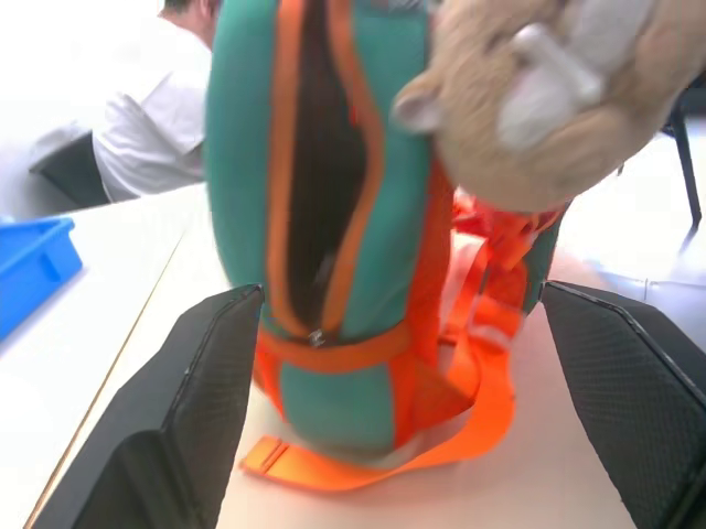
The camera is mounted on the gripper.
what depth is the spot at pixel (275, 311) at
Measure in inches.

6.2 inches

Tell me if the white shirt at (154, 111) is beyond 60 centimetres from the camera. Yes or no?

Yes

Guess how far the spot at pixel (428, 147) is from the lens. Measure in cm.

13.4 centimetres

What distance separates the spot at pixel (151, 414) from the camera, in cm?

5.7 centimetres

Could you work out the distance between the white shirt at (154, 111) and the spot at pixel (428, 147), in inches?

34.4 inches

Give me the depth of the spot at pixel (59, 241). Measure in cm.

47.9 centimetres

